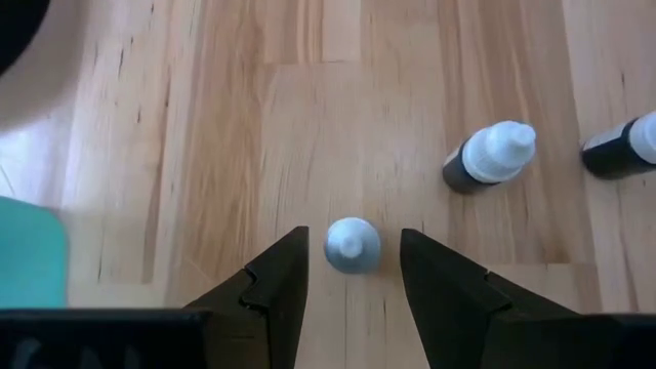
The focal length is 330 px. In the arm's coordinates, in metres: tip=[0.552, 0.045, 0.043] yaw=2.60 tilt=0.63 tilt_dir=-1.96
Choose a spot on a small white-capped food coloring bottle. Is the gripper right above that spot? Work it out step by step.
Small white-capped food coloring bottle: at (353, 246)
Where the gripper would land: (361, 245)
Offset right in the image ≈ -0.002 m
Offset up in the image ≈ -0.001 m
Image right, in the arm's axes = (cos(yaw), sin(yaw)) = (cos(2.60), sin(2.60)) = (-0.857, 0.516)
Image up, in the arm's axes = (-sin(yaw), cos(yaw)) = (-0.516, -0.857)
Move = offset right × image right + offset up × image up = -0.002 × (-0.857, 0.516) + (-0.001) × (-0.516, -0.857) = (0.002, 0.000) m
New position = tip + move = (0.552, 0.045) + (0.002, 0.000) = (0.554, 0.045) m
Length of the move = √(0.002² + 0.000²) = 0.002 m
Lined up (within 0.02 m)? 0.002 < 0.02, so yes
